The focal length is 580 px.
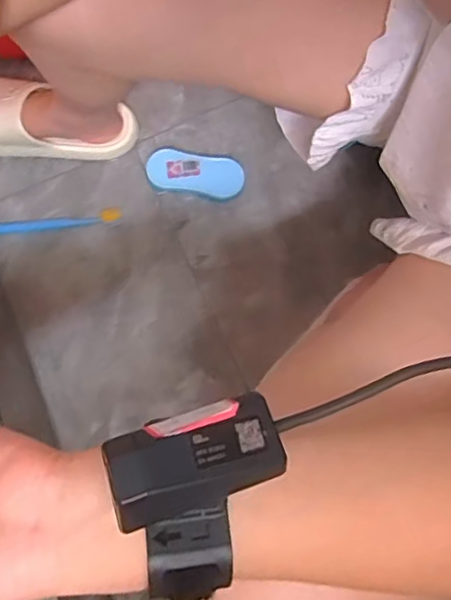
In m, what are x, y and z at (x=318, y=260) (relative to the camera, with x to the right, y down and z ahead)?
(0.120, -0.056, 0.765)

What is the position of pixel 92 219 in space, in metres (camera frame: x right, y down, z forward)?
(-0.180, -0.111, 0.762)

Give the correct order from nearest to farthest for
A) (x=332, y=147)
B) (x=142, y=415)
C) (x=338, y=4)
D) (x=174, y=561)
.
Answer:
(x=174, y=561)
(x=338, y=4)
(x=332, y=147)
(x=142, y=415)

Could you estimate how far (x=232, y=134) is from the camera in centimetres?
77.8

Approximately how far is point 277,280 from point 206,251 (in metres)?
0.100

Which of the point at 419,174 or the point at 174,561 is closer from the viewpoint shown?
the point at 174,561

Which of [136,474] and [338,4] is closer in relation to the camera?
[136,474]

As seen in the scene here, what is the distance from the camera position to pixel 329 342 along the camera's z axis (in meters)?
0.413

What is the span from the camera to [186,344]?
2.478ft

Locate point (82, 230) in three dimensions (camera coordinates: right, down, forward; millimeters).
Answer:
(-192, -95, 756)

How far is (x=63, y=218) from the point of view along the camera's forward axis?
75.8cm

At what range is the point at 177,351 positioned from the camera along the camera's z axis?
29.61 inches

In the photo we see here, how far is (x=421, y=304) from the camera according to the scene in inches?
16.16

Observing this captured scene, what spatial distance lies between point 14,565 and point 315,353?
22.0 cm

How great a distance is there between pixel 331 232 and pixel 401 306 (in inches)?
14.09

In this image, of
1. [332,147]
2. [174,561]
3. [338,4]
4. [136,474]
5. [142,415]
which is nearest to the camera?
[136,474]

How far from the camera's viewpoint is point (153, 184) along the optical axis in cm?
76.1

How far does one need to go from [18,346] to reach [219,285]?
26.2cm

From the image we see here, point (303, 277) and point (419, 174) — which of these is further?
point (303, 277)

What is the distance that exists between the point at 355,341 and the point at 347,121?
18.5 cm

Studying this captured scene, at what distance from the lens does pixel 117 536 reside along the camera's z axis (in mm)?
260

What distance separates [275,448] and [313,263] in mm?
535

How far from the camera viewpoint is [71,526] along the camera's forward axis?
26.1 cm
